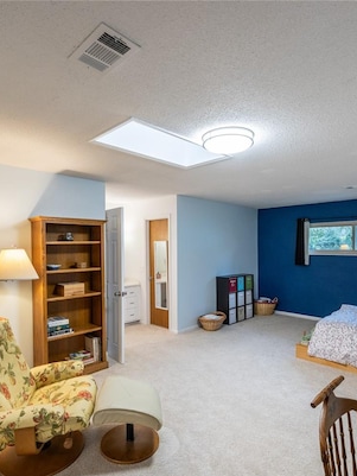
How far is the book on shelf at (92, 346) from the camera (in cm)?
377.9
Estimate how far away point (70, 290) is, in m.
3.607
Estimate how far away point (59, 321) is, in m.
3.502
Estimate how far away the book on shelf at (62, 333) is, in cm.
345.6
